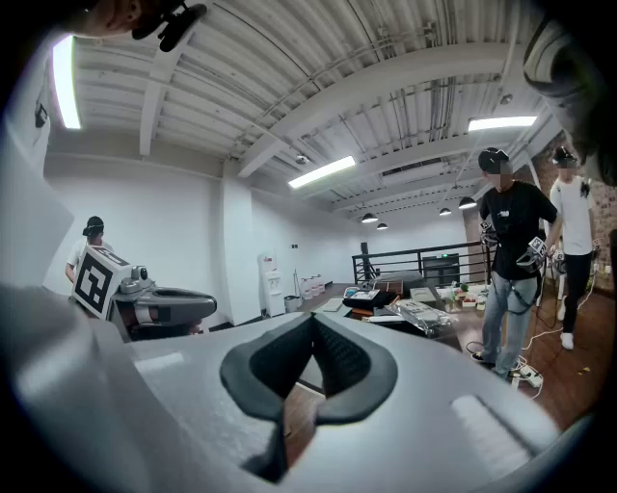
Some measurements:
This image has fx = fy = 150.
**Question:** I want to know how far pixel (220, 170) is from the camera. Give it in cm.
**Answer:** Around 219.4 cm.

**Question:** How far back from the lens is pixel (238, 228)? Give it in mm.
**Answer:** Around 2297 mm.

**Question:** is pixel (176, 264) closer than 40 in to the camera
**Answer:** No.

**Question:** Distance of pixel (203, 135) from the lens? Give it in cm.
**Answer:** Around 158.6 cm.

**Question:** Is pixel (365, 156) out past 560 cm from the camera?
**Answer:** No.

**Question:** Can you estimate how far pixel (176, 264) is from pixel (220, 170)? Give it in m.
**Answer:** Around 1.716 m.

